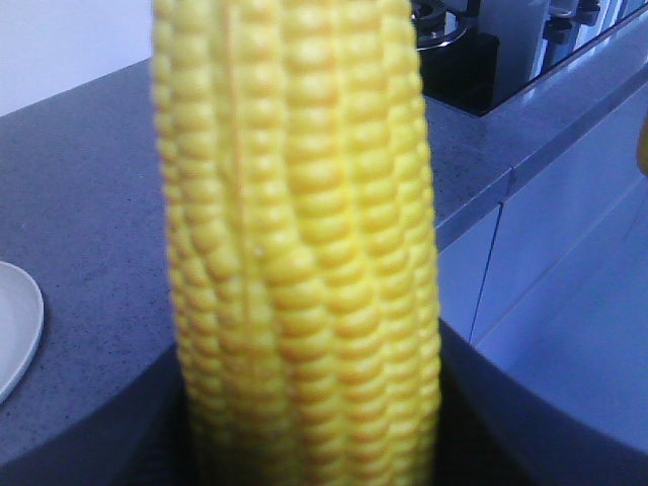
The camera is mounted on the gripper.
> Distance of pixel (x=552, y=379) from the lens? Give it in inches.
50.7 in
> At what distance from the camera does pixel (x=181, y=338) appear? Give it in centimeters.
8.6 cm
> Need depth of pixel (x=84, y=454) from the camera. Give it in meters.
0.066 m
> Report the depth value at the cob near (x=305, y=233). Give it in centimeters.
7.2 cm
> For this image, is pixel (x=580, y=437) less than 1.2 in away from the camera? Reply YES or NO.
NO
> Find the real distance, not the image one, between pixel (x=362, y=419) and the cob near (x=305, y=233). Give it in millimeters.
32 mm
